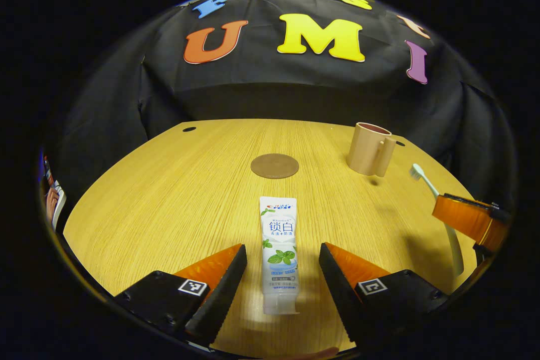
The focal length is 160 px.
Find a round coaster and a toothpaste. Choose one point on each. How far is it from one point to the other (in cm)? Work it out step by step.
Round coaster: at (274, 165), depth ≈ 30.0 cm
Toothpaste: at (281, 288), depth ≈ 11.4 cm
Offset across the image ≈ 14.7 cm
Depth offset = 30.0 - 11.4 = 18.6 cm
Total distance = sqrt(offset across the image^2 + depth offset^2) = sqrt(14.7^2 + 18.6^2) = 23.7 cm
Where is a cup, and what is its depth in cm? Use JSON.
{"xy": [372, 142], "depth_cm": 24.3}
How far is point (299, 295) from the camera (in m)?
0.12
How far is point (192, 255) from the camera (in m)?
0.14
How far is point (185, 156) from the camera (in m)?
0.31
